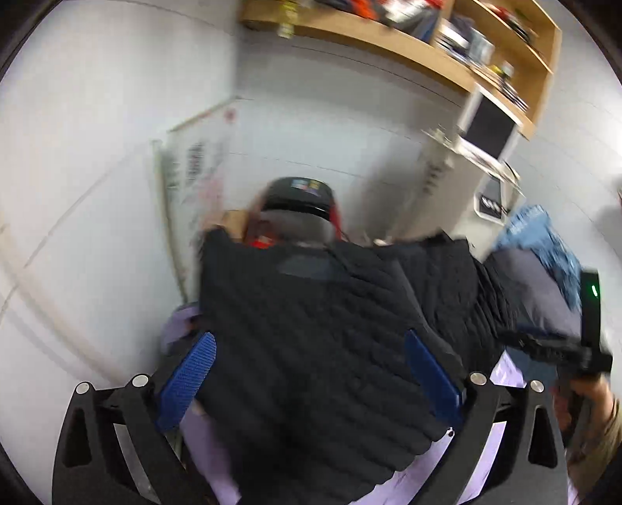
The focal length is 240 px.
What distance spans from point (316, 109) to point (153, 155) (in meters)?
0.728

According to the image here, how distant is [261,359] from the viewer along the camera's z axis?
7.43 inches

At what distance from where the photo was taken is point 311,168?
1.096m

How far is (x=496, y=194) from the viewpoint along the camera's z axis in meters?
0.656

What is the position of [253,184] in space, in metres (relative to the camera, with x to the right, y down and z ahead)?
(-0.287, -0.339, 1.146)

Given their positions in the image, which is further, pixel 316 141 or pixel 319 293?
pixel 316 141

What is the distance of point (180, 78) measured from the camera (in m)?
0.347

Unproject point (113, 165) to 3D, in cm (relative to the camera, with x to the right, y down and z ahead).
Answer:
(-30.3, -13.8, 25.8)

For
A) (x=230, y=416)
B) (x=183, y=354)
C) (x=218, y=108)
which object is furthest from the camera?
(x=218, y=108)

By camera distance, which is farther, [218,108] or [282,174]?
[282,174]

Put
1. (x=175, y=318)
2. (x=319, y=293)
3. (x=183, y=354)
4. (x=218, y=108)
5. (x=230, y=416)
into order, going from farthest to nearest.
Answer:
(x=218, y=108) > (x=175, y=318) > (x=319, y=293) > (x=230, y=416) > (x=183, y=354)

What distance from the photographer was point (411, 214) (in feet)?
3.203

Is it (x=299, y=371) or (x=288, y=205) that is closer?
(x=299, y=371)

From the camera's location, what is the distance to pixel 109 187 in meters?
0.264

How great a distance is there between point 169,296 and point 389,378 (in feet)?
2.100

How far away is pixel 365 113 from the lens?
901 mm

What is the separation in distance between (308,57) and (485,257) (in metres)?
1.062

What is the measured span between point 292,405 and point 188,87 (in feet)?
2.024

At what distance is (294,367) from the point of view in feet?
0.618

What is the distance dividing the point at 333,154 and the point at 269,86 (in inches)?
16.95

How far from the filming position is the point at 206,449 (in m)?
0.200

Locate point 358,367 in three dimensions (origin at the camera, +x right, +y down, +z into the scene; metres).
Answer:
(0.043, 0.103, 0.196)

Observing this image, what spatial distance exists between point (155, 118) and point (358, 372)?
513 mm
